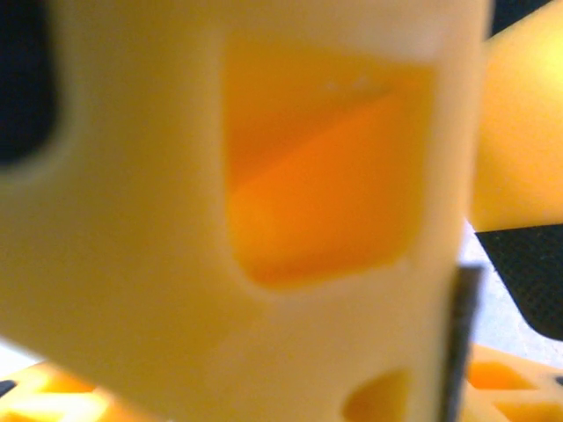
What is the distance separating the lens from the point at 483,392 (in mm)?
60

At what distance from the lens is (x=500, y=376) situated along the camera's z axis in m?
0.068
